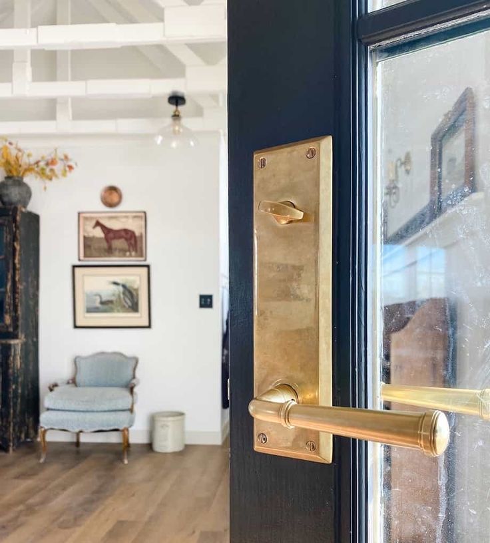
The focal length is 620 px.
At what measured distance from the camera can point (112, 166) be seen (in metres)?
5.12

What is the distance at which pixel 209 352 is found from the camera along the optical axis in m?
5.01

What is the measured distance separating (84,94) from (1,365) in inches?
83.7

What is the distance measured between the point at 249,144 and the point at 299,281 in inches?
6.1

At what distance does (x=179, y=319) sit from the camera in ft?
16.5

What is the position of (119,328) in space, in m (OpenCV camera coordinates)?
(-1.02, 0.46, 5.09)

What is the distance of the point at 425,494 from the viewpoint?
0.55 meters

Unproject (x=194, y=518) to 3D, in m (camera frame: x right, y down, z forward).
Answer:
(-0.27, 1.29, 3.27)

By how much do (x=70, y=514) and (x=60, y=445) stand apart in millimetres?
1792

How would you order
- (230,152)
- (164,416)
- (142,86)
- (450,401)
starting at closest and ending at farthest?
(450,401) < (230,152) < (142,86) < (164,416)

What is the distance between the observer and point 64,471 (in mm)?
4195

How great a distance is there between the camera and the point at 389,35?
1.84 ft

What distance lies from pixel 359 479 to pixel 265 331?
0.16 m

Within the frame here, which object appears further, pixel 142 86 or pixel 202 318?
pixel 202 318

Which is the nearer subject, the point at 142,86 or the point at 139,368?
the point at 142,86

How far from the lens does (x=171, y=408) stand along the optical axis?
5.04 metres

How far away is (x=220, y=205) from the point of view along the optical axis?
5.07 meters

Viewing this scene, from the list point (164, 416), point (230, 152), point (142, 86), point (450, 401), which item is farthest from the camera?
point (164, 416)

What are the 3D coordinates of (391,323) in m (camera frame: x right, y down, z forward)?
(0.13, 0.05, 0.57)

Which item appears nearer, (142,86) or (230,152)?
(230,152)

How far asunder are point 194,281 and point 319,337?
4497mm

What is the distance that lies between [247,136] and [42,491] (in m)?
3.63

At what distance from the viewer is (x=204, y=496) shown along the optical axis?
3660mm
